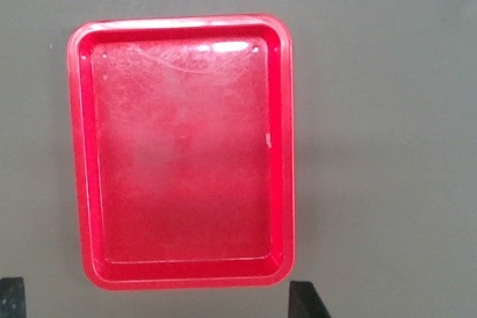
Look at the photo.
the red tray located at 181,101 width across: 0.264 metres
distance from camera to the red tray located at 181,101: 0.564 metres
